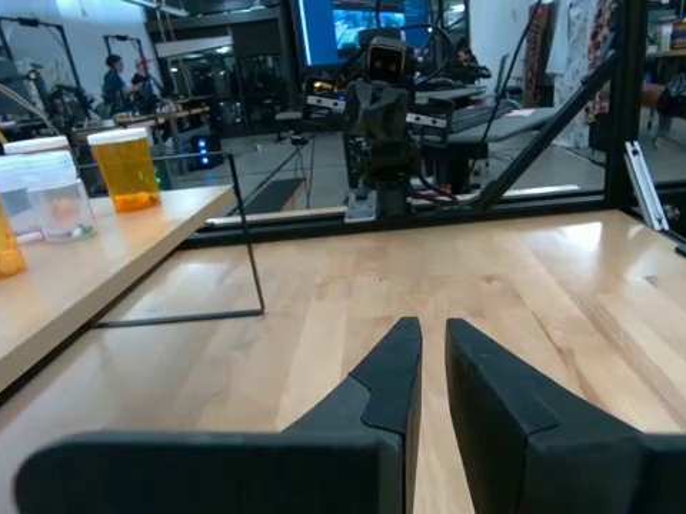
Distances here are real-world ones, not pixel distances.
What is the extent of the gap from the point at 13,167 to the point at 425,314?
0.360 m

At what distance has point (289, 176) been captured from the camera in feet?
15.603

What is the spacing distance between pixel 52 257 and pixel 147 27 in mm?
5420

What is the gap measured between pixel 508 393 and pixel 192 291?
0.587 m

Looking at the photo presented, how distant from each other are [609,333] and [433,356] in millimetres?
160

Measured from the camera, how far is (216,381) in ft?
1.362

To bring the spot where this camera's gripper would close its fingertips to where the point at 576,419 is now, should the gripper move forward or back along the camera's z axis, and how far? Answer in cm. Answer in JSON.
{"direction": "back", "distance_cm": 5.0}

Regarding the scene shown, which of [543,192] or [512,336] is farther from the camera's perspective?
[543,192]

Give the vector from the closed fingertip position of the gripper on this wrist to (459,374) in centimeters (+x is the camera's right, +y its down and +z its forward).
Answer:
(0.2, 0.2, -2.2)

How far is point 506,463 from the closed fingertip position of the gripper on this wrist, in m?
0.046

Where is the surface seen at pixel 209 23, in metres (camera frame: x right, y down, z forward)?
(-1.352, -2.390, 4.878)

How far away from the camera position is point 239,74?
4.968 meters

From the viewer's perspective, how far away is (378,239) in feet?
2.329

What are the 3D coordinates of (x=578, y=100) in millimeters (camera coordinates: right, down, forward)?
(348, -232, 654)

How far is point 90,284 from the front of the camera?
257mm

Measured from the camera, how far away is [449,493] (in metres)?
0.268

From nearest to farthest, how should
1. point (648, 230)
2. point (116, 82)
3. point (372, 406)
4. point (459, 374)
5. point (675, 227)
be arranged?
1. point (372, 406)
2. point (459, 374)
3. point (648, 230)
4. point (675, 227)
5. point (116, 82)

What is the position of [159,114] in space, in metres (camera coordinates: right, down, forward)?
(-1.818, -1.419, 4.808)

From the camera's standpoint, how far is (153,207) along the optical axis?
41.6cm

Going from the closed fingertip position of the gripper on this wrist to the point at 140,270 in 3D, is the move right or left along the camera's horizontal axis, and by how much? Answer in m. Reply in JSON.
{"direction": "left", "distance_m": 0.145}

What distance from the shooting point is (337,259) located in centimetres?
65.3

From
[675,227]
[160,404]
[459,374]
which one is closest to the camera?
[459,374]

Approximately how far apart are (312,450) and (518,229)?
2.269 feet

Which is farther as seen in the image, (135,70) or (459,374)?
(135,70)

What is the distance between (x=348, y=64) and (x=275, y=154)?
467.3cm

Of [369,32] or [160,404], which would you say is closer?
[160,404]

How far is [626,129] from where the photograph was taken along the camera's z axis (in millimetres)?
659
